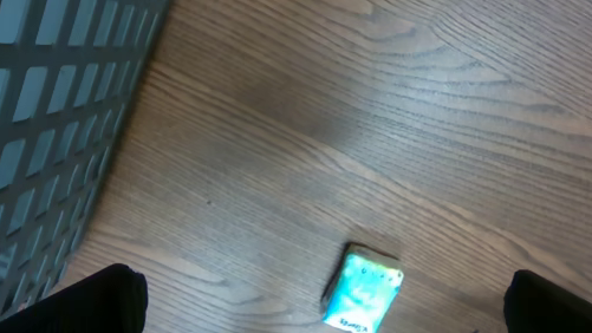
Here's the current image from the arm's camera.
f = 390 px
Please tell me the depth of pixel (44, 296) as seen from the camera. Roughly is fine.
13 in

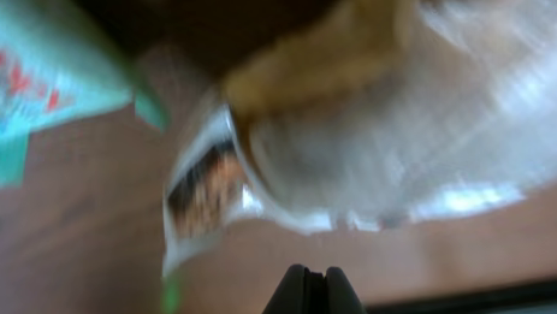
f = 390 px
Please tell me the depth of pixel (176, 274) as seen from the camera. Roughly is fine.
10 in

